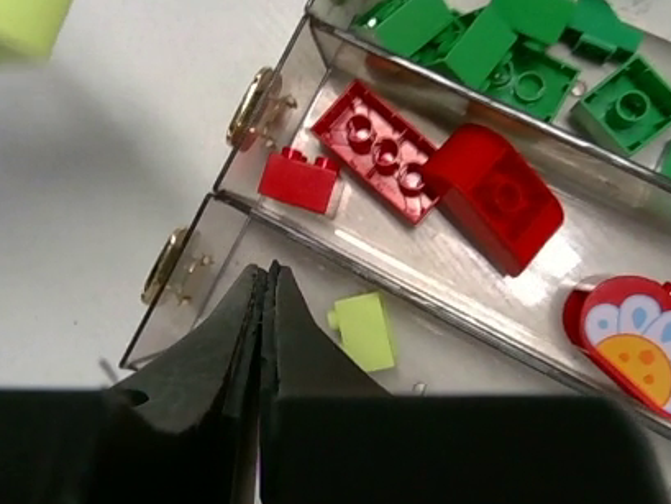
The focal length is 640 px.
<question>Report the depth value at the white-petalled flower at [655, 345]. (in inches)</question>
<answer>10.2in.</answer>
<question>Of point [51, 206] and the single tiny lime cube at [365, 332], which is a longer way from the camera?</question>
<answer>Point [51, 206].</answer>
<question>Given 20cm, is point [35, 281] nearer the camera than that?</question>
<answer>No.</answer>
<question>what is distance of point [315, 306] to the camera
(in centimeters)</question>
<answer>31.1cm.</answer>
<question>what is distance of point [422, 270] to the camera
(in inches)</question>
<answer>12.0in.</answer>
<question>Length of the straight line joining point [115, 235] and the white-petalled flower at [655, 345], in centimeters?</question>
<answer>25.0cm.</answer>
